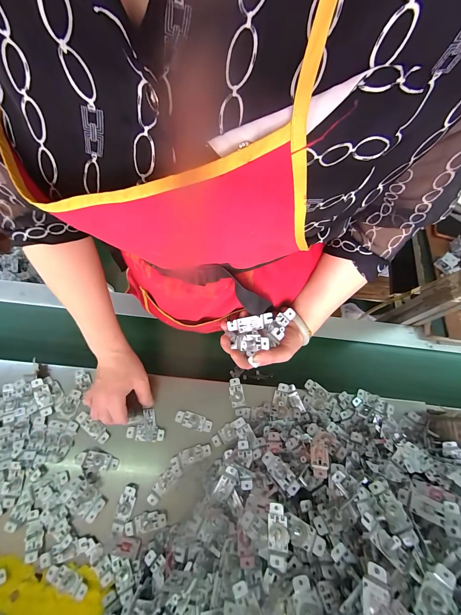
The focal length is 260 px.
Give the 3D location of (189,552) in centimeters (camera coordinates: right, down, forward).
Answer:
(-5.8, 34.3, 36.9)

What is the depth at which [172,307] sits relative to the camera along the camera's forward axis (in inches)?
14.82

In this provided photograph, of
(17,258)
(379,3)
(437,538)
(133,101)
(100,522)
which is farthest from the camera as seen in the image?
(17,258)

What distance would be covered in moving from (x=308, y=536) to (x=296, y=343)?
24.5 centimetres

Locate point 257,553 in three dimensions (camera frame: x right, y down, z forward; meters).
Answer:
(0.035, 0.317, 0.338)

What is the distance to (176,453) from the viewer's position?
448 mm

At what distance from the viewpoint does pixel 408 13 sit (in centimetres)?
10.4

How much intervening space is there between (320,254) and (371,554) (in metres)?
0.37

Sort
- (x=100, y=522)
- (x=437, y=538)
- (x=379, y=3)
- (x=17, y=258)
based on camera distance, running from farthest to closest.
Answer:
(x=17, y=258) > (x=100, y=522) > (x=437, y=538) > (x=379, y=3)

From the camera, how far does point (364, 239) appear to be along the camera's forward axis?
33.5 centimetres

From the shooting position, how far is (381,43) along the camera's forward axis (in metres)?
0.11

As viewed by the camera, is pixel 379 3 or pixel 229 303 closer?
pixel 379 3

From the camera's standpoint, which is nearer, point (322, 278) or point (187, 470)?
point (322, 278)

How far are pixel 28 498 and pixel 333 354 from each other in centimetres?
97.0

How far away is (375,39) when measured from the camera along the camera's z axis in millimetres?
110

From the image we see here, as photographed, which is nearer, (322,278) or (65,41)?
(65,41)

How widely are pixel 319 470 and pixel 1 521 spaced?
49.7 centimetres

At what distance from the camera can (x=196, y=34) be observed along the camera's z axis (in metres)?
0.11

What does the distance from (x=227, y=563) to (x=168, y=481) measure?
0.14m

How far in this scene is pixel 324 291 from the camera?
383 mm

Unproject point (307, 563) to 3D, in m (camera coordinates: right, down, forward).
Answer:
(0.096, 0.320, 0.329)

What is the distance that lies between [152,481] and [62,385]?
234 mm

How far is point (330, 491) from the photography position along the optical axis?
362 mm
